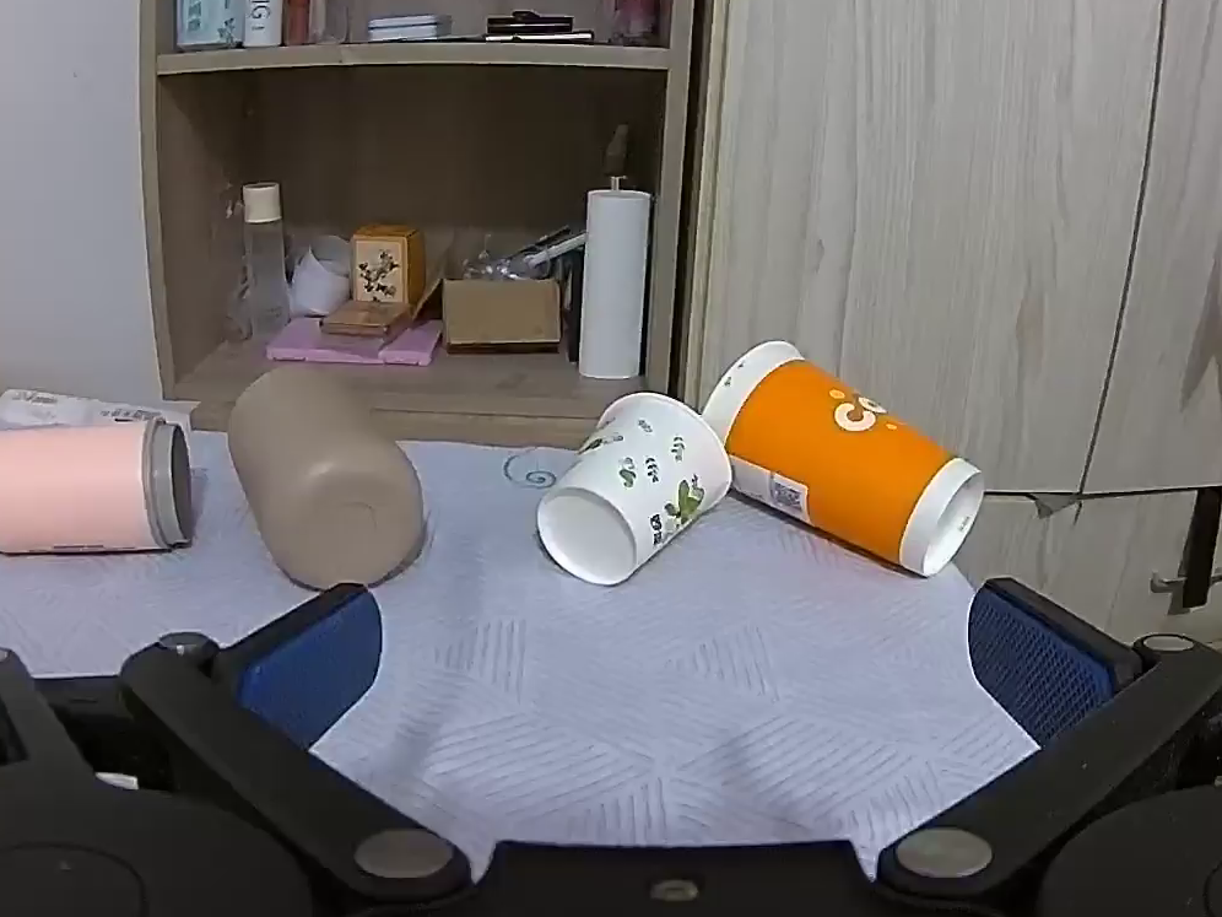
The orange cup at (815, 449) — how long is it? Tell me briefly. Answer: around 0.147 m
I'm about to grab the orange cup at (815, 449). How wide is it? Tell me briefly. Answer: 0.070 m or so.
